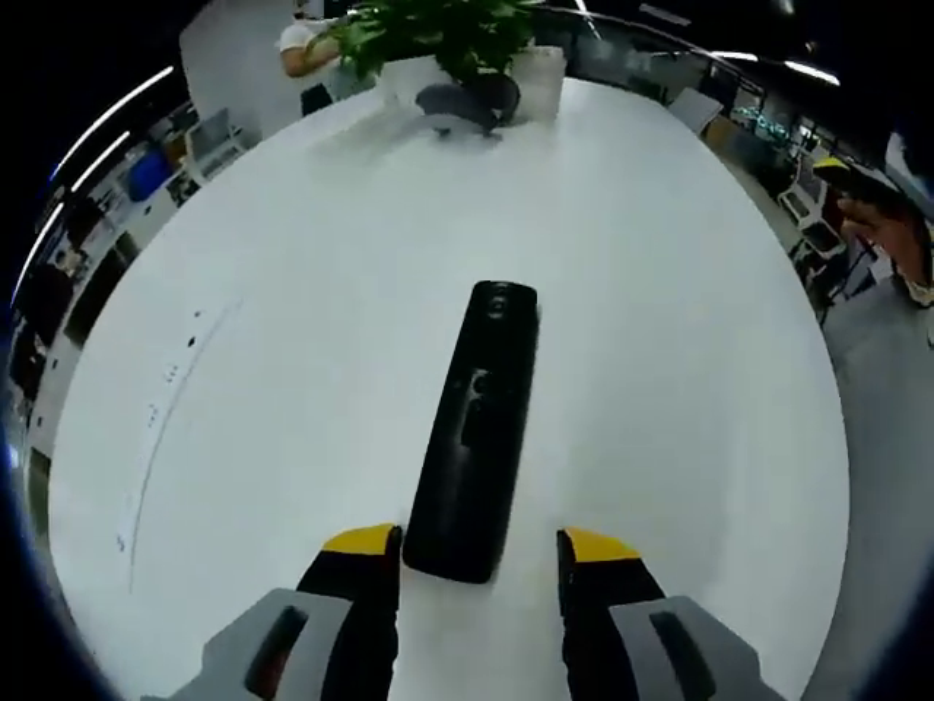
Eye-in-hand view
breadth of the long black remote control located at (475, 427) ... 4.1 cm
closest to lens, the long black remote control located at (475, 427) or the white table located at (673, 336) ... the long black remote control
